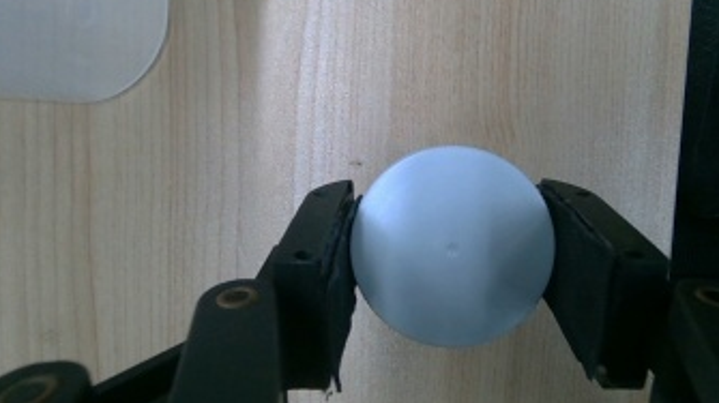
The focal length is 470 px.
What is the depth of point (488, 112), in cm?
14.2
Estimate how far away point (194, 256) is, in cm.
14.8
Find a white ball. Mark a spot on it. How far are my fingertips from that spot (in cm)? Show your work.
Where the fingertips would meet: at (437, 221), depth ≈ 11.4 cm
White ball: at (451, 243), depth ≈ 8.4 cm
Forward = object depth − fingertip depth = 8.4 − 11.4 = -3.0 cm
Right of the fingertips ≈ 0.0 cm
Down from the fingertips ≈ 0.2 cm
Straight-line distance = √(forward² + right² + down²) = √((-3.0)² + 0.0² + 0.2²) = 3.0 cm
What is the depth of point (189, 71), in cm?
14.4
